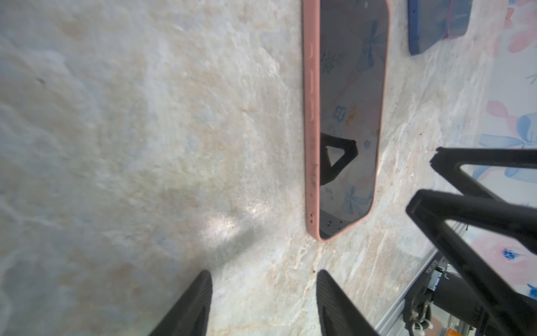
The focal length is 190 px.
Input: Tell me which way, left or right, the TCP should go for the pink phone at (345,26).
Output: Confirmed: right.
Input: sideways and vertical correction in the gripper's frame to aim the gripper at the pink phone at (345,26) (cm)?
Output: Shift 5.2 cm to the right and 11.1 cm up.
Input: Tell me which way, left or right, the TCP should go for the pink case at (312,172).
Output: Confirmed: right.
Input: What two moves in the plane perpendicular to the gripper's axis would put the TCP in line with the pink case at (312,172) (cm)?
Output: In the tool frame, pointing the fingers straight at the pink case at (312,172) calls for a shift of 3.2 cm to the right and 3.4 cm up.
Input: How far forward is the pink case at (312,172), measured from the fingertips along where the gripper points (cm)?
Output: About 4.5 cm along the axis.
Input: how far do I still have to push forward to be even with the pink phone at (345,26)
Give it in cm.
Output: 7.8 cm in the pointing direction.
